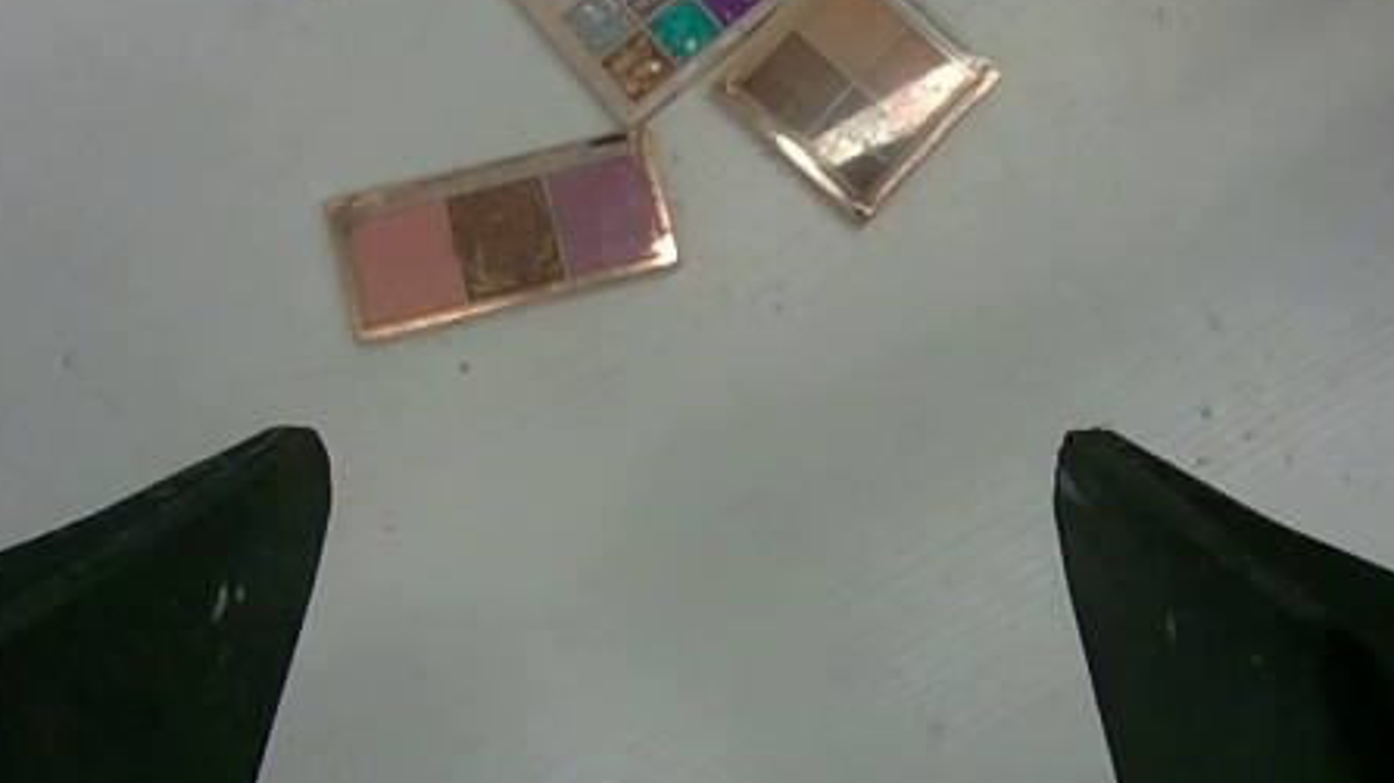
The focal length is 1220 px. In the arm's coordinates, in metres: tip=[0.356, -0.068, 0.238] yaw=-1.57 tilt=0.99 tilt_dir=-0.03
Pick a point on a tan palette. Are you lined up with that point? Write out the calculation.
Tan palette: pixel (856, 79)
Going straight down, the gripper lands at: (683, 452)
Error right in the image ≈ 0.055 m
Error up in the image ≈ 0.120 m
Image right, in the arm's axes = (cos(yaw), sin(yaw)) = (cos(-1.57), sin(-1.57)) = (0.001, -1.000)
Image up, in the arm's axes = (-sin(yaw), cos(yaw)) = (1.000, 0.001)
Move = error right * image right + error up * image up = 0.055 * (0.001, -1.000) + 0.120 * (1.000, 0.001) = (0.120, -0.055) m
Target = tip + move = (0.356, -0.068) + (0.120, -0.055) = (0.476, -0.123) m
Distance to move = sqrt(0.120^2 + (-0.055)^2) = 0.132 m
Lined up (within 0.02 m)? 0.132 >= 0.02, so no
